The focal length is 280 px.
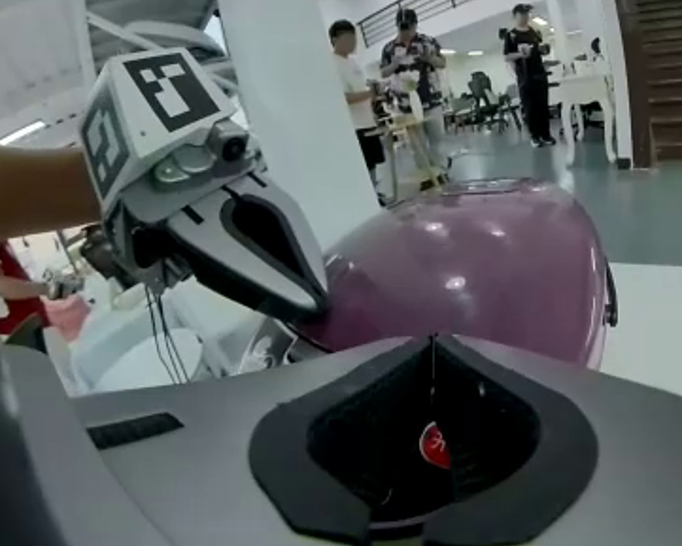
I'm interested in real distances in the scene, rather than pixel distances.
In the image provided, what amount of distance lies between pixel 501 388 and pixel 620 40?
2.377 metres

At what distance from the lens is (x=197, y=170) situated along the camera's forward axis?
169 mm

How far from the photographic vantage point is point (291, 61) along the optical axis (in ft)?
2.357

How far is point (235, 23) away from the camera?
677 millimetres

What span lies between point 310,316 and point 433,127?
7.800ft

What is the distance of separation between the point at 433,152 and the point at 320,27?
175.8 centimetres

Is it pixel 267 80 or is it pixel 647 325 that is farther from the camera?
pixel 267 80

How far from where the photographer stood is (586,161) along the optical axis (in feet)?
5.559

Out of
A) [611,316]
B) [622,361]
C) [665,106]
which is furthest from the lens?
[665,106]

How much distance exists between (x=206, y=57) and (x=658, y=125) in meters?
2.987

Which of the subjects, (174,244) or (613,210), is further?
(613,210)

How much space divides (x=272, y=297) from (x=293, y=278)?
18mm

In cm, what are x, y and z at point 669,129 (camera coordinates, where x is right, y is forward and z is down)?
(247.3, 103.5, -97.4)

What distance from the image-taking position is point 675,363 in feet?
0.648

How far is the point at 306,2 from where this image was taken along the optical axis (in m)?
0.660

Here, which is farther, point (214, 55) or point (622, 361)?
point (214, 55)

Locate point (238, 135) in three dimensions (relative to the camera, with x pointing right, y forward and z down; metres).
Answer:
(-0.074, 0.185, -0.089)

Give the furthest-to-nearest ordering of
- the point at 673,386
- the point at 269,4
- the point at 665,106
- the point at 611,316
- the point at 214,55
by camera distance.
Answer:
the point at 665,106
the point at 214,55
the point at 269,4
the point at 673,386
the point at 611,316

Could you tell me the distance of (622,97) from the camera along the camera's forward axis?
3.459ft

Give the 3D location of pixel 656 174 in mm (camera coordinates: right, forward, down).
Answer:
(2105, 1082, -549)

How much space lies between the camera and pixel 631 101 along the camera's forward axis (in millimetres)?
1005

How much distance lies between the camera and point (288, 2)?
641mm

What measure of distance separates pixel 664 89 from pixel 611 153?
0.909 meters
